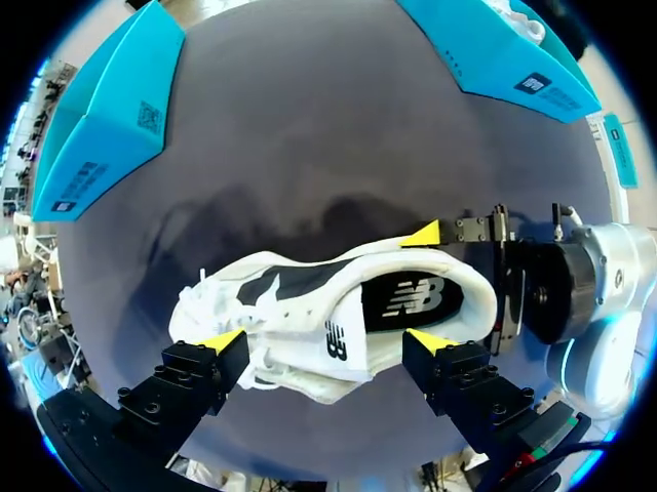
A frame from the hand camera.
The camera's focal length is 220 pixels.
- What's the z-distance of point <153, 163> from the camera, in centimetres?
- 20.8 centimeters
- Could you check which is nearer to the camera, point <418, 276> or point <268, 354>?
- Point <268, 354>
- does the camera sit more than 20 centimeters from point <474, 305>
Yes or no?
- No
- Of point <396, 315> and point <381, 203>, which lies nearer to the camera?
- Point <396, 315>
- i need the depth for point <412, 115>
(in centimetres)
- 19.7 centimeters
